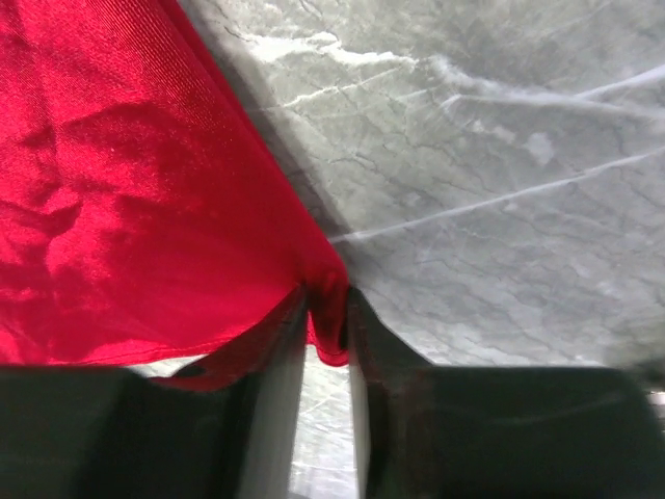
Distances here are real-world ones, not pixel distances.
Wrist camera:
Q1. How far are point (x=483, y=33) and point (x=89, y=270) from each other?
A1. That's roughly 6.3 in.

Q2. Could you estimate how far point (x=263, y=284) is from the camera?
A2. It's roughly 5.9 in from the lens.

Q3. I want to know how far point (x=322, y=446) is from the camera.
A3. 11.1 in from the camera.

